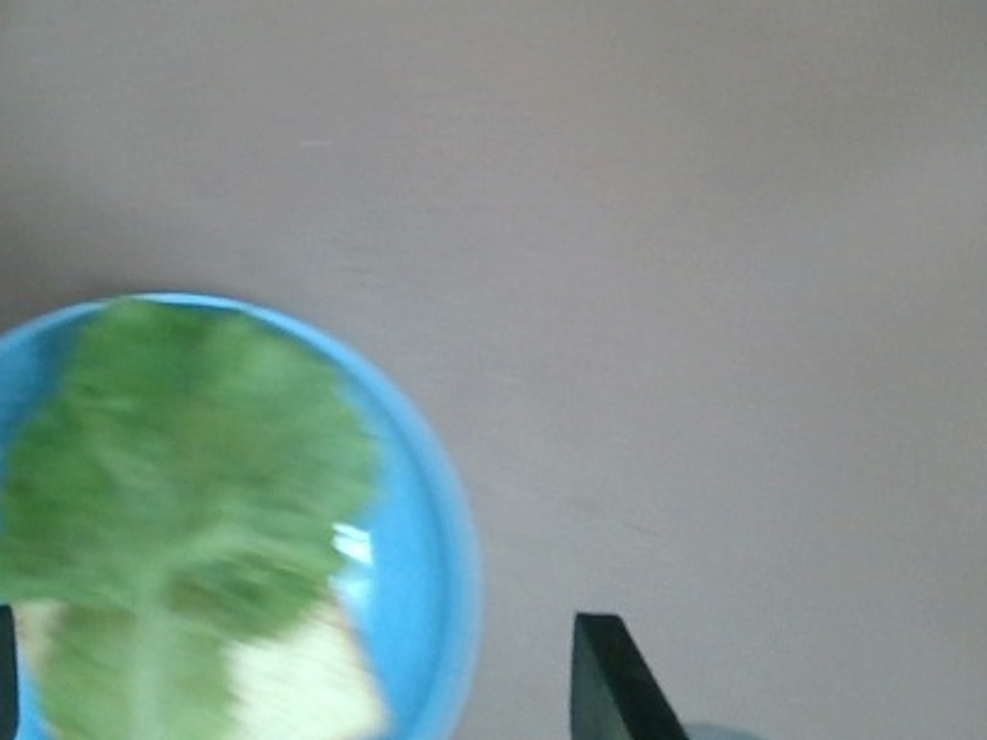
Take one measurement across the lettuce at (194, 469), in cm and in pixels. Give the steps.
Real size ≈ 14.2 cm
Edge pixels: (51, 726), (274, 328)
Size in pixels = √((274 − 51)² + (726 − 328)²) = 456 px
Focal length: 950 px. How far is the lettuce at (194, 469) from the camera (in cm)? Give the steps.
Distance from the camera = focal length × real size ÷ size in pixels = 950 × 14.2 ÷ 456 = 29.6 cm
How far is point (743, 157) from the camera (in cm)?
37.1
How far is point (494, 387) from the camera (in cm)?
35.1
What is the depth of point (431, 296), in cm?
34.8
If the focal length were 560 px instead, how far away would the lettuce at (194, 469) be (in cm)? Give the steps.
Distance from the camera = focal length × real size ÷ size in pixels = 560 × 14.2 ÷ 456 = 17.4 cm
